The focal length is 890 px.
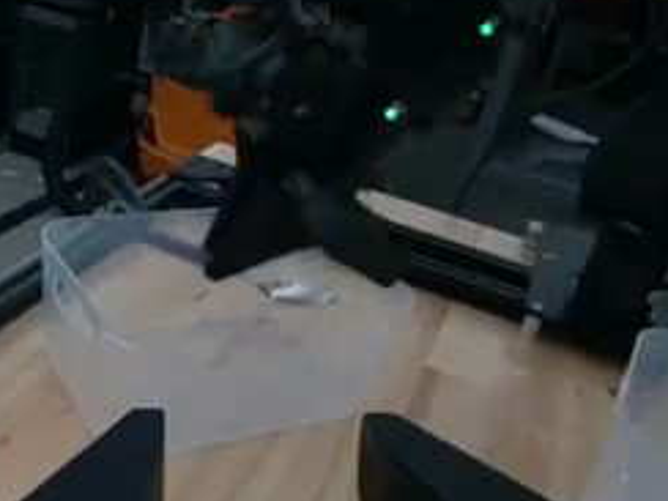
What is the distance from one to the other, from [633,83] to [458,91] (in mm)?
264

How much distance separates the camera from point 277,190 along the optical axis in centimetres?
44.9

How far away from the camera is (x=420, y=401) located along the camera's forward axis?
0.569m

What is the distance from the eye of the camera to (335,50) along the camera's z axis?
0.406 m

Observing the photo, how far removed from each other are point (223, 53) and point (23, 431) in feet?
0.712

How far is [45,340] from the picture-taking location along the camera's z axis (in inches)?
20.41

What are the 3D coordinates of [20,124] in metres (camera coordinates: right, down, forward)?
(-1.046, -0.423, 2.867)

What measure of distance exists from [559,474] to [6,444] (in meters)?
0.315

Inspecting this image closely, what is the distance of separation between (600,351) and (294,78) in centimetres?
38.7

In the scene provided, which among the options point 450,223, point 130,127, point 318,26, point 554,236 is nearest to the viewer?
point 318,26

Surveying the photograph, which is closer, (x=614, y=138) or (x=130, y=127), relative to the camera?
(x=614, y=138)

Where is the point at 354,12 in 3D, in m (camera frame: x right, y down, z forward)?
(0.007, -0.102, 0.394)

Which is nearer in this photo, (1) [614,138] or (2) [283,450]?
(2) [283,450]

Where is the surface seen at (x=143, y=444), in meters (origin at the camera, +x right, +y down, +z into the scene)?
(-0.020, 0.020, 0.091)

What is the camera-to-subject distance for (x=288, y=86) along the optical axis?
1.332 ft

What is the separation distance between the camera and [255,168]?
1.462 ft

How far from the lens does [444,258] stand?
0.757 metres

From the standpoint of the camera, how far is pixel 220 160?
2.671 ft

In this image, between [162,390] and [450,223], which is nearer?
[162,390]

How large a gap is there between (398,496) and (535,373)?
56.3 cm

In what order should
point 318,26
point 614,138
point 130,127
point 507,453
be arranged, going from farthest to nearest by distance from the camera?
point 130,127, point 614,138, point 507,453, point 318,26

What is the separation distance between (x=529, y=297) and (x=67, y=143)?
7.786 ft

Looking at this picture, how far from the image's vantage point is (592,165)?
2.203 feet
